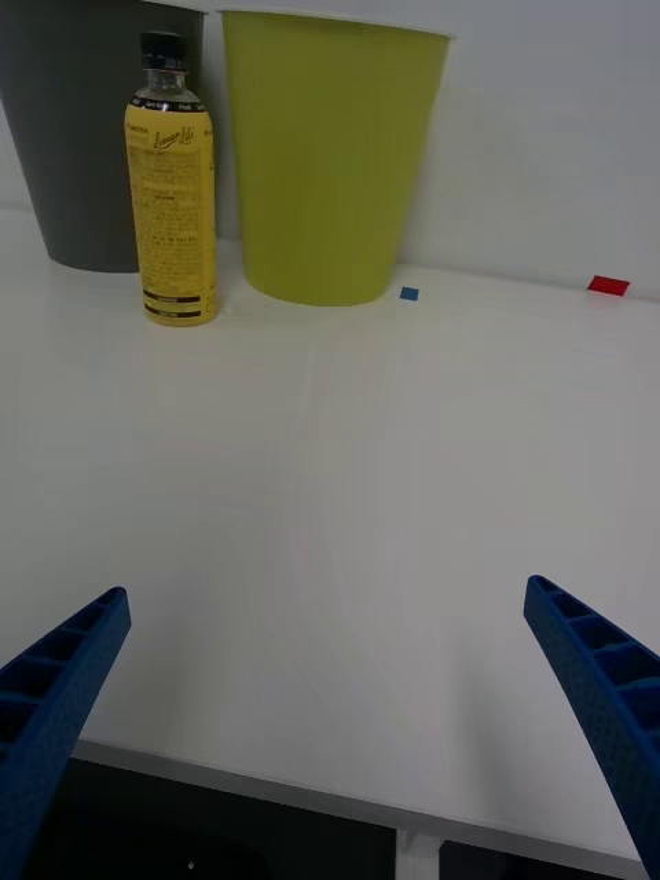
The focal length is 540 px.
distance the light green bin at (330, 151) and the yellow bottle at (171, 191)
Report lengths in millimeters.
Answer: 138 millimeters
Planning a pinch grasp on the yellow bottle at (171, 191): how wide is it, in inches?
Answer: 2.5 inches
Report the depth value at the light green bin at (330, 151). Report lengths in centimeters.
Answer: 44.4 centimeters
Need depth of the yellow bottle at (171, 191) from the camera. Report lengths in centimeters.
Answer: 40.1 centimeters
